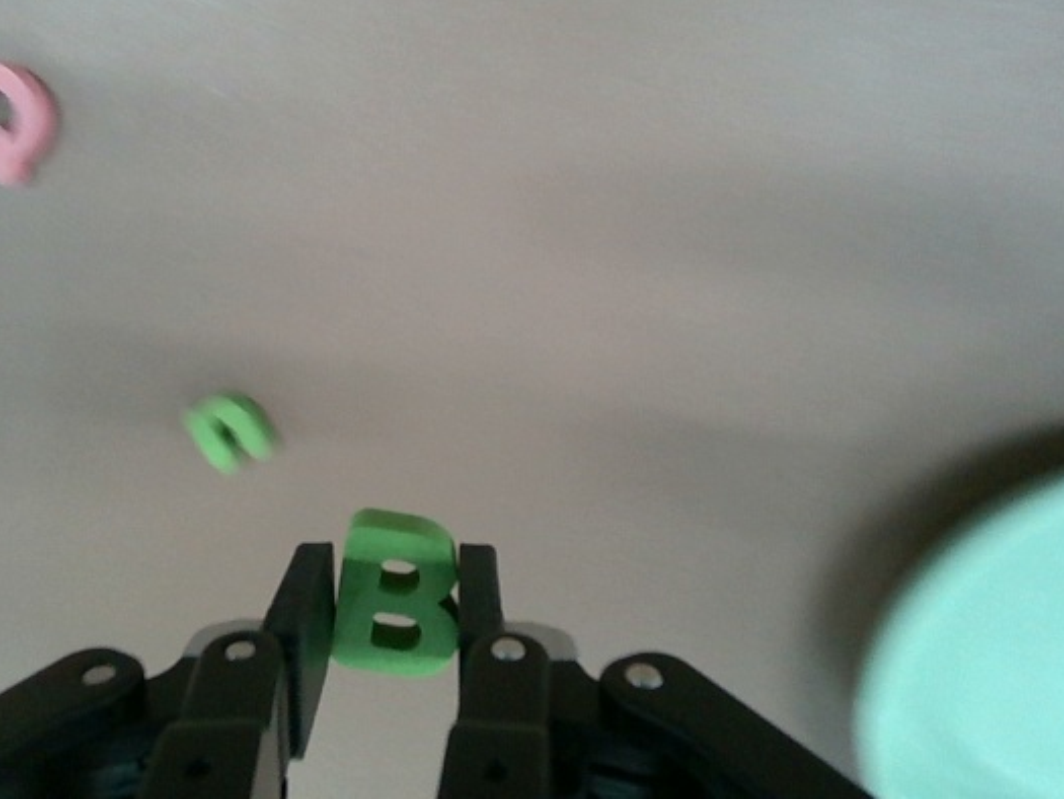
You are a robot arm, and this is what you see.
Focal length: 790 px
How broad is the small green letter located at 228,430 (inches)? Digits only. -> 1.1
